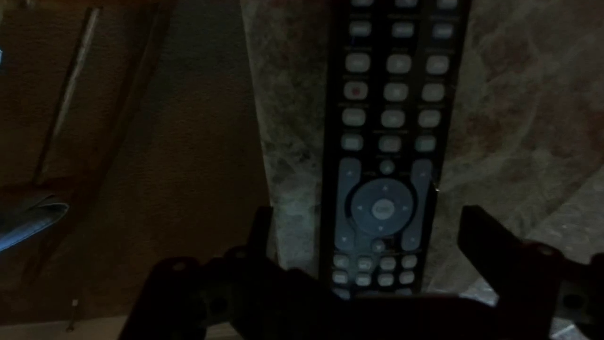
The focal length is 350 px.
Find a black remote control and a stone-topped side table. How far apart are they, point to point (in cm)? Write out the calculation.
Black remote control: pixel (383, 155), depth ~ 13.3 cm
Stone-topped side table: pixel (519, 109), depth ~ 15.6 cm
Gap in the image plane ~ 7.0 cm
Depth gap = 15.6 - 13.3 = 2.3 cm
Distance = sqrt(gap in the image plane**2 + depth gap**2) = sqrt(7.0**2 + 2.3**2) = 7.4 cm
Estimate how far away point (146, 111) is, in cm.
70.5
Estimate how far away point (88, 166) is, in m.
0.717
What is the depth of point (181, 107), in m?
0.703
